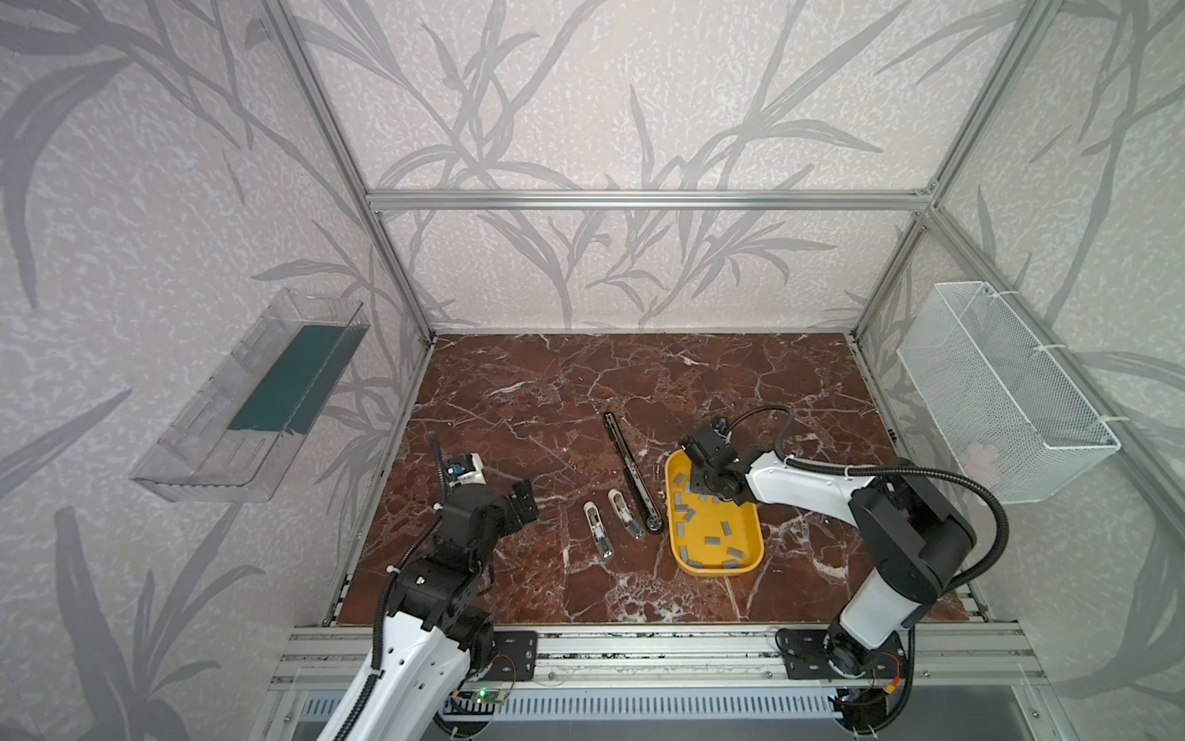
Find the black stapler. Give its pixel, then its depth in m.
(639, 491), 0.917 m
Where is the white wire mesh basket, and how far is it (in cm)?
(1011, 440), 77.4 cm
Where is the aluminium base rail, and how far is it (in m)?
(304, 657), 0.767 m
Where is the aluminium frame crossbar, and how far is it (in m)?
(375, 199), 0.951 m
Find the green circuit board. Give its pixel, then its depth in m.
(485, 693), 0.724 m
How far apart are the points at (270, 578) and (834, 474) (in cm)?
87.5
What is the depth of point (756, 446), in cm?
70.5
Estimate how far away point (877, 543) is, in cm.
48.5
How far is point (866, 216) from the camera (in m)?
1.02
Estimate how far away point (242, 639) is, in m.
0.68
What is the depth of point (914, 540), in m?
0.47
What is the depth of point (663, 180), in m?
0.95
